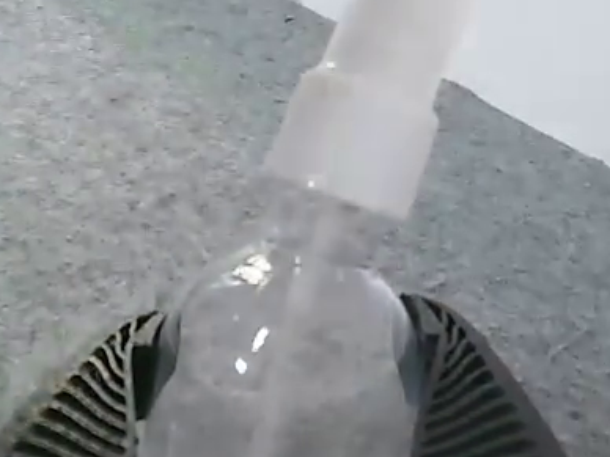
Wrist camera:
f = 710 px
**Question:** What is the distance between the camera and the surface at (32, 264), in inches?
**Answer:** 11.7

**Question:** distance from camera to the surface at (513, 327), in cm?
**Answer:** 32.0

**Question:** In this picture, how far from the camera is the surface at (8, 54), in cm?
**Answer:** 40.6

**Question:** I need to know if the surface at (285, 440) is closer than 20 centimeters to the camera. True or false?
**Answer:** true

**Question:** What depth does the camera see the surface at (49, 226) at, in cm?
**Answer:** 31.3

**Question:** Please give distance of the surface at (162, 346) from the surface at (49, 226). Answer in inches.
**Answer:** 8.4

